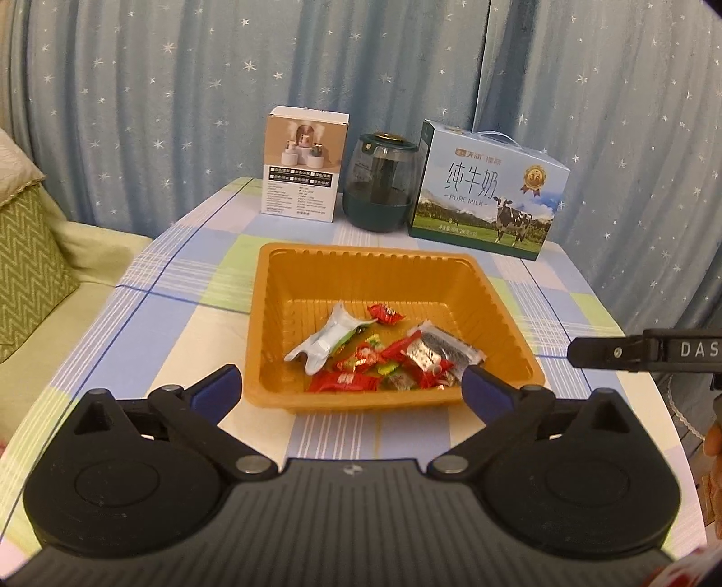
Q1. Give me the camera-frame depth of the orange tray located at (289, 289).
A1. Approximately 0.401 m.

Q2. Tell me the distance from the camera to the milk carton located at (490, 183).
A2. It's 0.536 m away.

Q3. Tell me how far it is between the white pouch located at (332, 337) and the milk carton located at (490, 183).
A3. I'd say 0.400 m.

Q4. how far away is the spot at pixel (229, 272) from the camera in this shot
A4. 0.437 m.

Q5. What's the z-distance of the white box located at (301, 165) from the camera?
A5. Somewhere near 0.541 m.

